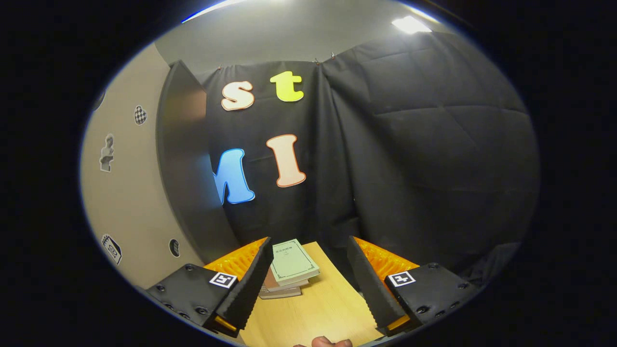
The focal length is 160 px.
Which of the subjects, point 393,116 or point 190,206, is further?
point 393,116

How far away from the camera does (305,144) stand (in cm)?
83.4

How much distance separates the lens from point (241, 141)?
28.23 inches

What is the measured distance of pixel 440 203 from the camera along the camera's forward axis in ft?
1.389

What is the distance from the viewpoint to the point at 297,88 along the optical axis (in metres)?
0.802

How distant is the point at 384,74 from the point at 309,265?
0.970m

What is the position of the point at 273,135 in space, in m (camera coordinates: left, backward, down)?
(0.193, -0.784, -0.252)

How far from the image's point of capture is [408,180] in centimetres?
53.4

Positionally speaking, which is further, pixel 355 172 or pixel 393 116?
pixel 355 172

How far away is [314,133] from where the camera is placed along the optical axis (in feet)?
2.734

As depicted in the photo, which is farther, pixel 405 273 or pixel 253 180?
pixel 253 180

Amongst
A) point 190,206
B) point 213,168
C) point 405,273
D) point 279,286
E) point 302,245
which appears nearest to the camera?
point 405,273

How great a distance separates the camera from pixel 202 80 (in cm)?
55.1

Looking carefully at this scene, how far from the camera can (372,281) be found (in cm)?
7.1

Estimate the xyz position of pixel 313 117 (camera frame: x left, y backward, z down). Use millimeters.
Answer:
(-23, -828, -387)

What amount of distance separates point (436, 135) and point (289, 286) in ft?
2.758

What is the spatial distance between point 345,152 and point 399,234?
21.12 inches

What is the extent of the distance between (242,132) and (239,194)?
0.362 metres

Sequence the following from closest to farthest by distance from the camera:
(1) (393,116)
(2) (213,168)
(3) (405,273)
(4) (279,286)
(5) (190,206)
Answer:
(3) (405,273)
(5) (190,206)
(4) (279,286)
(1) (393,116)
(2) (213,168)

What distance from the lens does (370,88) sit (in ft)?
1.876

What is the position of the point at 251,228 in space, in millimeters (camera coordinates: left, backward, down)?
(316, -755, 318)

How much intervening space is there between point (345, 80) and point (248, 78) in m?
0.564

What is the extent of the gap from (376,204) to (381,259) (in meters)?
0.625
